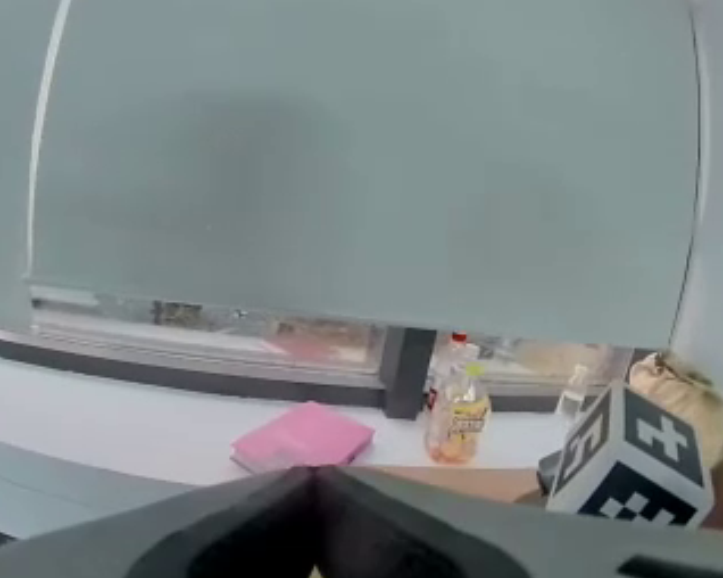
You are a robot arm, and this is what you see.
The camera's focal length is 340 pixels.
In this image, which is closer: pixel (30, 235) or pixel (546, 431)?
Pixel (30, 235).

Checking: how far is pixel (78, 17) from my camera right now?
43.4 centimeters.

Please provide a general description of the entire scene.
The view shows a white ledge in front of a window that is mostly covered by a lowered grey-green blind. Several items rest near the window, including a pink book-like object, plastic bottles, and a cube bearing black and white patterns. Dark parts of the gripper are visible along the bottom edge.

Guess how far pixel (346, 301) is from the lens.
65.5 centimeters.

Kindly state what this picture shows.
The picture shows a windowsill area with a pink book-like object, bottles and a black and white patterned cube beneath a lowered blind.

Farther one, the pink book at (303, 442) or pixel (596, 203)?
Pixel (596, 203).

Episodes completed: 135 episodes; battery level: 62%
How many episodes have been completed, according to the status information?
A total of 135 episodes have been completed.

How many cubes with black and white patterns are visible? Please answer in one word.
One

